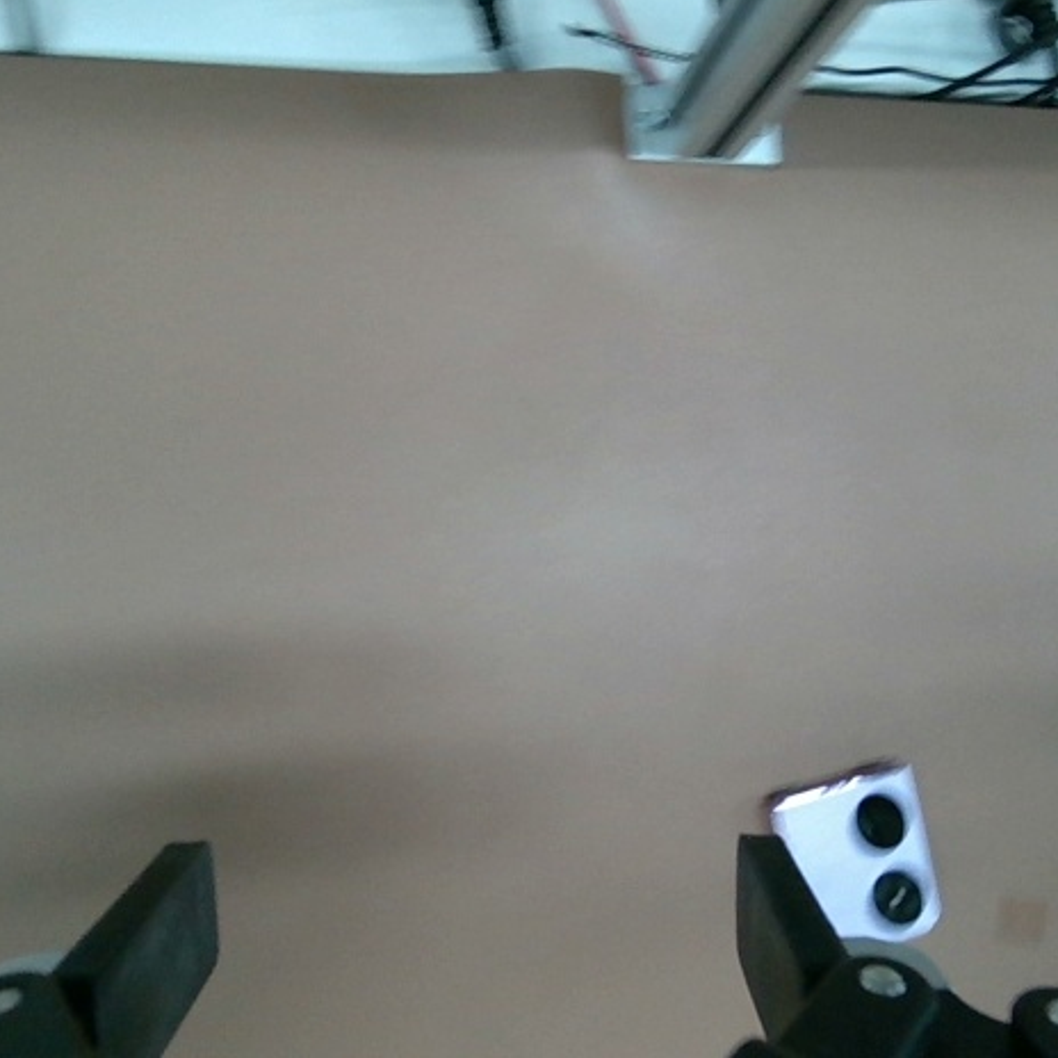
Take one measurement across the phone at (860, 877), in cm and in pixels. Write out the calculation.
Real size ≈ 8.2 cm
Edge pixels: (836, 779), (876, 938)
Size in pixels = sqrt((876 - 836)^2 + (938 - 779)^2) = 164 px
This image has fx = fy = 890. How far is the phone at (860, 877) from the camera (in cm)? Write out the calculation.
Distance from the camera = focal length * real size / size in pixels = 890 * 8.2 / 164 = 44.5 cm
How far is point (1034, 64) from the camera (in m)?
0.507
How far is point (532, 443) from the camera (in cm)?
44.4
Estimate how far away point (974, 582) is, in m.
0.485
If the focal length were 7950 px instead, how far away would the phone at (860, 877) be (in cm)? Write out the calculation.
Distance from the camera = focal length * real size / size in pixels = 7950 * 8.2 / 164 = 397.5 cm
